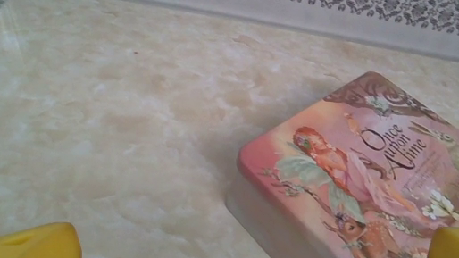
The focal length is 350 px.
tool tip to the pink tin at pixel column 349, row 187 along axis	180 mm
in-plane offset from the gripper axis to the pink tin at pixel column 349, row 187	Right 84 mm, then down 120 mm
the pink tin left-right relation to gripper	Right
